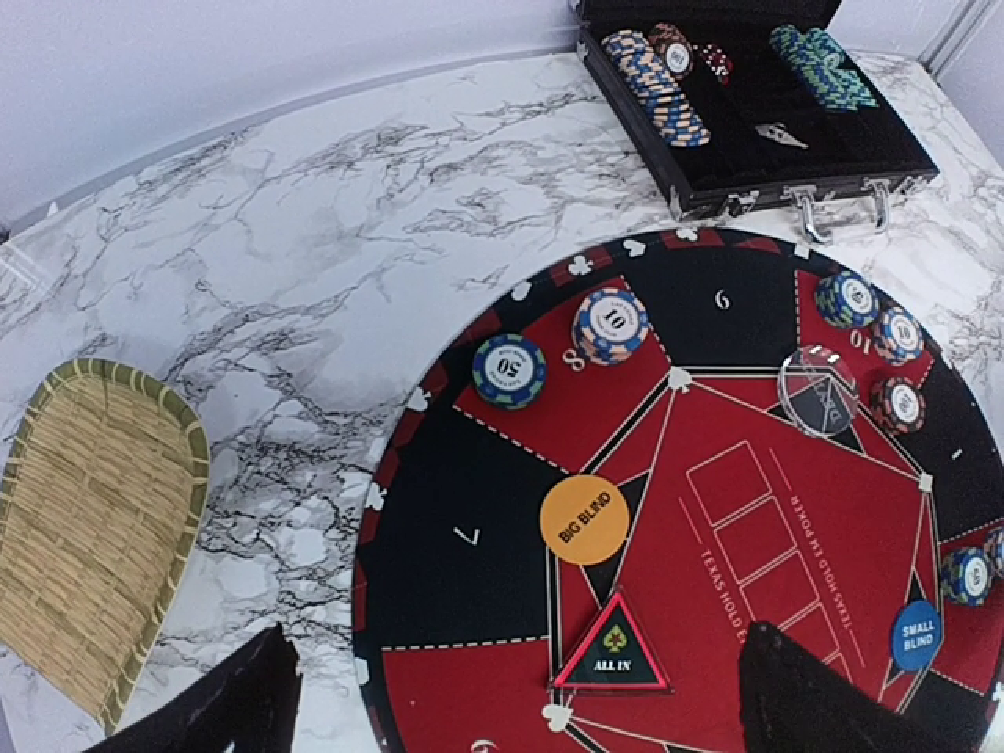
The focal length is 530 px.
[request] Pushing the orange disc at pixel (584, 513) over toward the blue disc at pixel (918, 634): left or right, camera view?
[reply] right
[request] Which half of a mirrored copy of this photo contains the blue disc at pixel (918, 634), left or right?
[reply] left
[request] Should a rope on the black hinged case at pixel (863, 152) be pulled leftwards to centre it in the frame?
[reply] yes
